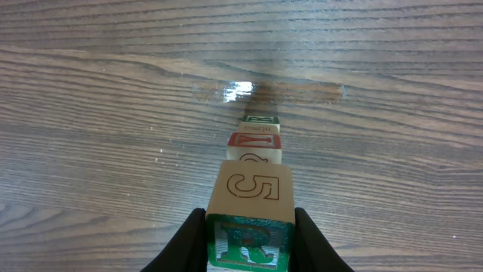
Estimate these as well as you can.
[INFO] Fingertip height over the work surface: 13.1 centimeters
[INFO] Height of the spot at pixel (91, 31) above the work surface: 0.0 centimeters
